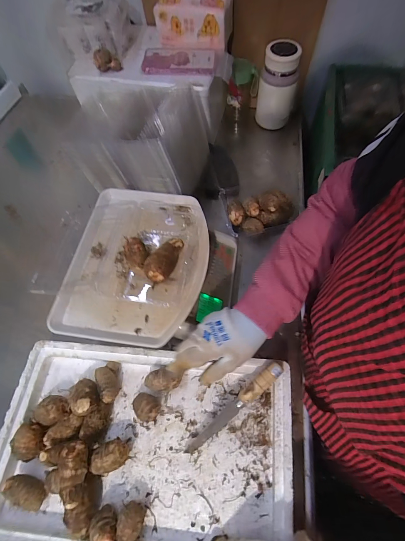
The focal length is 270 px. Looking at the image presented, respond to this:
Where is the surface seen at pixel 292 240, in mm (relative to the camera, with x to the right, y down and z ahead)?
(132, -42, 393)

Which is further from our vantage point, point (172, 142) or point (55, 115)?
point (55, 115)

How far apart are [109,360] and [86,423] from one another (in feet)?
0.344

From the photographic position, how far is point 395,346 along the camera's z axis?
7.35 inches

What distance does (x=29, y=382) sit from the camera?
48.4 centimetres

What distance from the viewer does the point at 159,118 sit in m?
0.671

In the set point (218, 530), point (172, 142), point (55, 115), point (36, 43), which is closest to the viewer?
point (218, 530)

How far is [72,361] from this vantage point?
1.720ft

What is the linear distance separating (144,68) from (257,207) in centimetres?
40.7

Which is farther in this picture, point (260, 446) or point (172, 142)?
point (172, 142)

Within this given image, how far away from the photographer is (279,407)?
42.8 centimetres

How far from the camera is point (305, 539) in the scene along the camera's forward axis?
0.378 meters

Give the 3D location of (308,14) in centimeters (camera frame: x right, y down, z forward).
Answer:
(24.7, -58.9, 65.9)

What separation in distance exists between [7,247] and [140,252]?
0.459 metres

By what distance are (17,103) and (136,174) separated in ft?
2.340

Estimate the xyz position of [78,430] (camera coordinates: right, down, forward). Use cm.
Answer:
(-20.2, 26.2, 43.7)

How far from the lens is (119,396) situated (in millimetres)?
480

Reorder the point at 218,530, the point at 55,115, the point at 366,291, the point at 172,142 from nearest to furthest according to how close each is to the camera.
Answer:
the point at 366,291, the point at 218,530, the point at 172,142, the point at 55,115

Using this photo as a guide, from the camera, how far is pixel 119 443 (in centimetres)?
41.8

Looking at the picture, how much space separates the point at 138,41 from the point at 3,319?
0.747 metres

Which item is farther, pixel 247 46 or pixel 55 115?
pixel 55 115

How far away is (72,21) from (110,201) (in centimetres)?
43.4

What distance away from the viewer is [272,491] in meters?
0.391
